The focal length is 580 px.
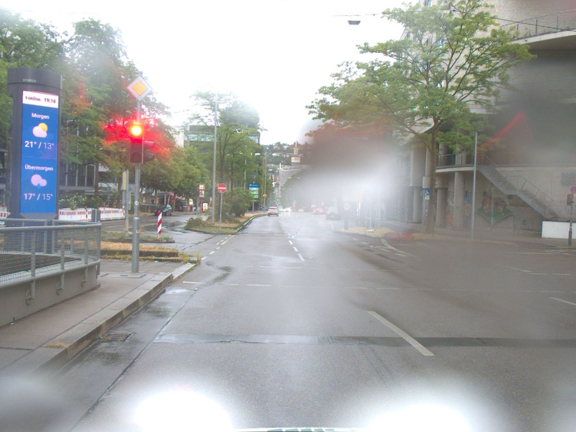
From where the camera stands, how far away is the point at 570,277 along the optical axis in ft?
51.2

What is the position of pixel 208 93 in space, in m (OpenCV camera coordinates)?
(-6.37, -9.43, 46.72)

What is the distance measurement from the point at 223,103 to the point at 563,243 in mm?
27727

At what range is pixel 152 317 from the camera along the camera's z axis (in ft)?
27.8

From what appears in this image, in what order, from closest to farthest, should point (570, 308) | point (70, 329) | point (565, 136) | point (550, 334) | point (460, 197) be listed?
1. point (70, 329)
2. point (550, 334)
3. point (570, 308)
4. point (460, 197)
5. point (565, 136)

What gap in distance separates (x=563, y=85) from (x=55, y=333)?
4307 centimetres

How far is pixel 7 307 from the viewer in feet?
22.1

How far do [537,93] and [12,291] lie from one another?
42250 mm

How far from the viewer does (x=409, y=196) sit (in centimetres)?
7385

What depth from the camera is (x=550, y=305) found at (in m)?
10.3

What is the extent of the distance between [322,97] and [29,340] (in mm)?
39797

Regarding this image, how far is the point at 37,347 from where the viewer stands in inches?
235

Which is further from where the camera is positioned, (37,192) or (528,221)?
(528,221)

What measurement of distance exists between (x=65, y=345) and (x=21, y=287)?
60.6 inches

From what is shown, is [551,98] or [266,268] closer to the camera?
[266,268]

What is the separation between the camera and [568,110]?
41635 millimetres

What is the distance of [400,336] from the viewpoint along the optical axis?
7.61 metres

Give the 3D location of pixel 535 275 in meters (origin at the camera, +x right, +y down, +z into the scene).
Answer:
(6.69, 1.53, 15.82)

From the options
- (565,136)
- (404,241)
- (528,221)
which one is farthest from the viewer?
(565,136)

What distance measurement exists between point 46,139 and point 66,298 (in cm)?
925

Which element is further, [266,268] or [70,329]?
[266,268]

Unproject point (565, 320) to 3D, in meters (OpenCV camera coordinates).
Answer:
(4.16, 1.50, 8.77)

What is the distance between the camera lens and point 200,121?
161 ft
